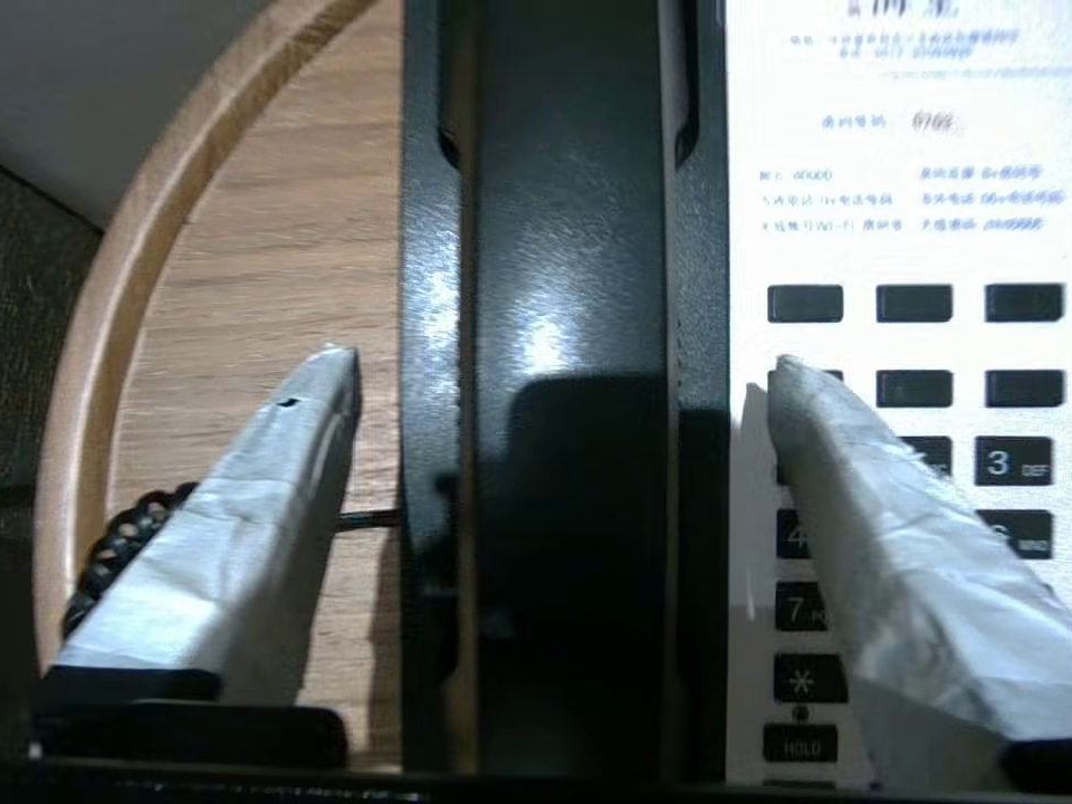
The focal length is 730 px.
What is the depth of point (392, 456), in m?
0.195
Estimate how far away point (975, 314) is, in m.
0.144
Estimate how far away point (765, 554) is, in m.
0.147
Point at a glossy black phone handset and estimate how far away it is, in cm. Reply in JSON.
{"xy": [564, 223], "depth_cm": 11.2}
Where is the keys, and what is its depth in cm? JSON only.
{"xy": [916, 385], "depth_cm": 14.5}
